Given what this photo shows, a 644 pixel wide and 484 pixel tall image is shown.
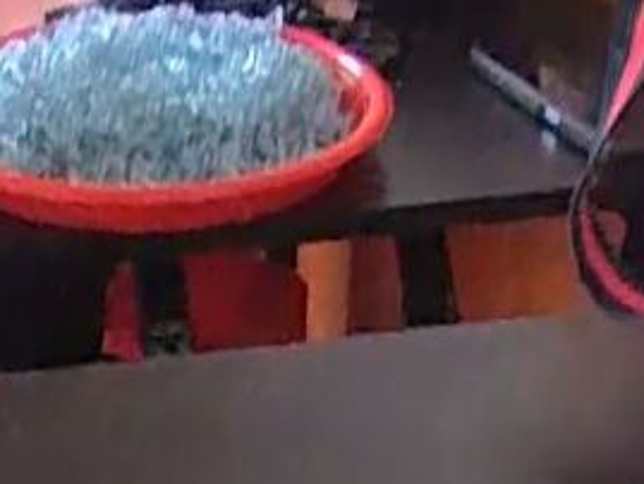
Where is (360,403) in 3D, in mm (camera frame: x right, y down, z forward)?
(14, 60, 509)

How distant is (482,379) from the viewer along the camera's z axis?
50.6cm

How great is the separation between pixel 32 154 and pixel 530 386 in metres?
0.268

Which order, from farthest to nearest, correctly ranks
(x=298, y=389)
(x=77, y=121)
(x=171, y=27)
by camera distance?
(x=171, y=27) > (x=77, y=121) > (x=298, y=389)

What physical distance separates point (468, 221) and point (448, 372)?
202mm

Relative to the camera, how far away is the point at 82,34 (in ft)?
2.327

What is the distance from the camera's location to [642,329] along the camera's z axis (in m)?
0.472

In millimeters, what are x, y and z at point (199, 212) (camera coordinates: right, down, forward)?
(-54, -13, 599)

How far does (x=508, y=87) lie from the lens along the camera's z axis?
0.802 meters

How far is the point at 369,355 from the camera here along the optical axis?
1.716 feet

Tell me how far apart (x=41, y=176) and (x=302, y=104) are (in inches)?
6.04

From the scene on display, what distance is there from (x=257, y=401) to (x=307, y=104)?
223mm

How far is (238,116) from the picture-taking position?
654mm

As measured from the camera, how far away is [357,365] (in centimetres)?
51.3

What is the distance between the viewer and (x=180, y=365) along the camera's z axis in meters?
0.519

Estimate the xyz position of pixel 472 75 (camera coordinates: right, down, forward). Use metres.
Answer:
(0.087, -0.096, 0.810)

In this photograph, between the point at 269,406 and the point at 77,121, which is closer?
the point at 269,406

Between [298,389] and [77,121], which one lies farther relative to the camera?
[77,121]

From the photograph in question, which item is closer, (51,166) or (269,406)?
(269,406)

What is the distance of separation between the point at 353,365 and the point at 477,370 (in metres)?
0.046

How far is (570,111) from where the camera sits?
0.736 meters

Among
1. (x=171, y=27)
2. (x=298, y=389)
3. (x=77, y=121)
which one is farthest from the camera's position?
(x=171, y=27)
